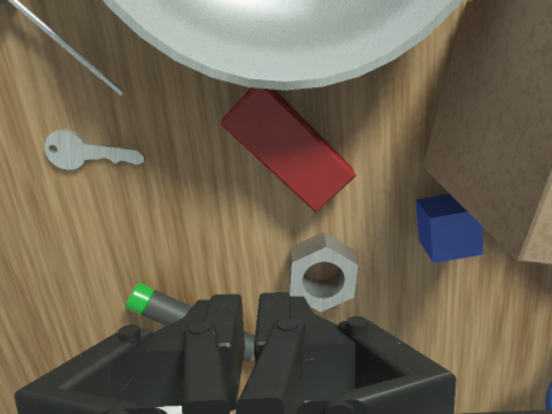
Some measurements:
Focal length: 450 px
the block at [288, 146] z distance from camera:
19.6 centimeters
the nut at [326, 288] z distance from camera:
23.4 centimeters
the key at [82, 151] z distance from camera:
21.3 centimeters
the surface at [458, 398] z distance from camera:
27.2 centimeters
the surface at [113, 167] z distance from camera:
21.9 centimeters
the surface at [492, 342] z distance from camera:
25.6 centimeters
